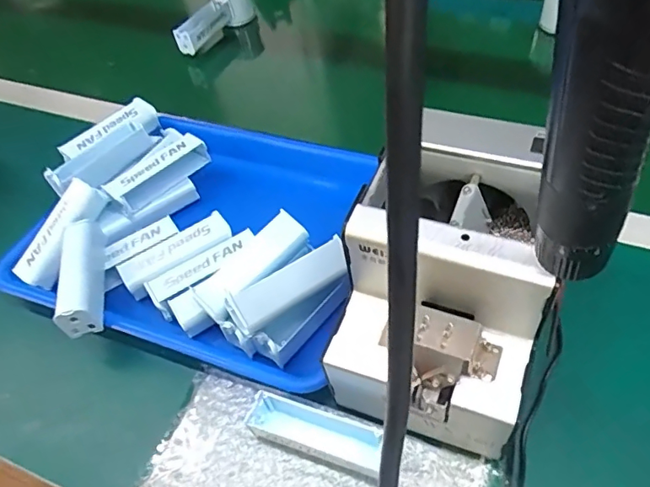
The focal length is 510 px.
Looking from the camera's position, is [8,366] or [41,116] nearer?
[8,366]

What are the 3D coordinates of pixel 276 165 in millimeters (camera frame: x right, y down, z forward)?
(-55, -89, 593)

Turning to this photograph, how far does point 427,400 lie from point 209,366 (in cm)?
19.0

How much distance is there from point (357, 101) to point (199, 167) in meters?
0.645

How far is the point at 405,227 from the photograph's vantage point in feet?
0.343

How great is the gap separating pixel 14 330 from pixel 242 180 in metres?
0.266

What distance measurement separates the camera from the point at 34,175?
640 millimetres

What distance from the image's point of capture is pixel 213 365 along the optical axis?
0.415 metres

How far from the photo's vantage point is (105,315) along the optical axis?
1.417ft

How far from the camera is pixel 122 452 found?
38.5cm

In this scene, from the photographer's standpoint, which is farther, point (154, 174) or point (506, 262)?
point (154, 174)

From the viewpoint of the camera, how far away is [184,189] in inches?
20.74

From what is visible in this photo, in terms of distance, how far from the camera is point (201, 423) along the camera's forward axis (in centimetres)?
38.8

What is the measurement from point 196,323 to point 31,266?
170 mm

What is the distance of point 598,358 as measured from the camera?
0.380m

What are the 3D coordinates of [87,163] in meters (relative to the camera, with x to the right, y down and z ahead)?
(-0.232, -0.079, 0.521)

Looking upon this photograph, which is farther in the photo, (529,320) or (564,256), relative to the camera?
(529,320)

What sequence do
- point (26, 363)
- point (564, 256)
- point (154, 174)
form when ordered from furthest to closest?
point (154, 174) → point (26, 363) → point (564, 256)

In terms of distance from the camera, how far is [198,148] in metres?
0.528

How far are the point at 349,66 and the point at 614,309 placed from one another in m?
0.765

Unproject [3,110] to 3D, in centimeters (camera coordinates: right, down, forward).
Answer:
(-43.6, -18.1, 73.4)

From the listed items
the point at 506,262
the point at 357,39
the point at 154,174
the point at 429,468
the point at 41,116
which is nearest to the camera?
the point at 506,262

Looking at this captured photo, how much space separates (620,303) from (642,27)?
12.97 inches
